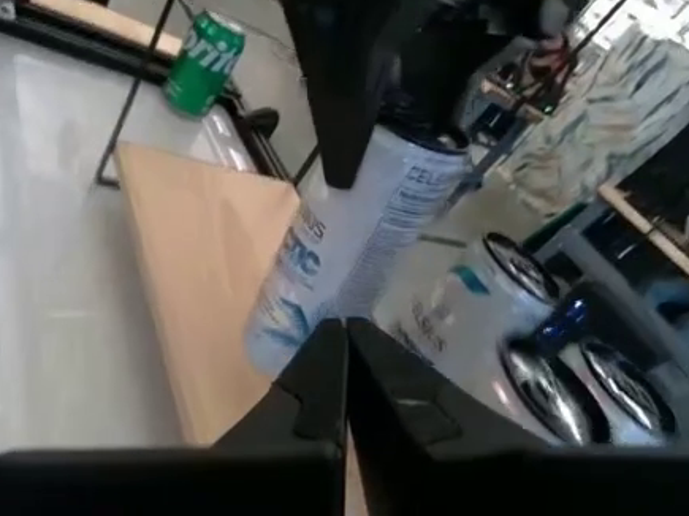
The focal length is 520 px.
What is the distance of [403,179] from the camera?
0.686 ft

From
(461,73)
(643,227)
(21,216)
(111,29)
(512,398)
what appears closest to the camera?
(512,398)

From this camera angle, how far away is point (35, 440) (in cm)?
26.4

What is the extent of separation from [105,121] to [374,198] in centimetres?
42.0

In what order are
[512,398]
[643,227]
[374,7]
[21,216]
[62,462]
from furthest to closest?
[643,227], [21,216], [512,398], [374,7], [62,462]

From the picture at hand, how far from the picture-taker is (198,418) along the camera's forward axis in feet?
0.941

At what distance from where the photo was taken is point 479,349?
11.35 inches

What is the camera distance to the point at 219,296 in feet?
1.205

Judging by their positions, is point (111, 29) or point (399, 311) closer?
point (399, 311)

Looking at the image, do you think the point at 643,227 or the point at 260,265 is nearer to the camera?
the point at 260,265

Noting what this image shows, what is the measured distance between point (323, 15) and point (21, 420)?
261mm

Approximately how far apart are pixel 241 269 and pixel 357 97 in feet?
0.777

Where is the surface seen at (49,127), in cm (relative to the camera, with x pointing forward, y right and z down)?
(45.6, -27.9, -12.4)

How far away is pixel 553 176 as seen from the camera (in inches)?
168.50

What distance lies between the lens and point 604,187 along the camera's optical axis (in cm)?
273.0

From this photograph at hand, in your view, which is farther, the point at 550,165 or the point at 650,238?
the point at 550,165

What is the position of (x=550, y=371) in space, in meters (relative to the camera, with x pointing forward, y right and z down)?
(0.221, 0.084, 0.047)

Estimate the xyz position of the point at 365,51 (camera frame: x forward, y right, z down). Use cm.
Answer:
(18.7, 0.7, -7.5)

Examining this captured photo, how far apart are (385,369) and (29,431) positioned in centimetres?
27.1

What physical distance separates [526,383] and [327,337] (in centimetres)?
13.4

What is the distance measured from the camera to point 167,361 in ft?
1.022

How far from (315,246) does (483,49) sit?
0.119 meters

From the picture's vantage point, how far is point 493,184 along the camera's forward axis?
4.596 metres
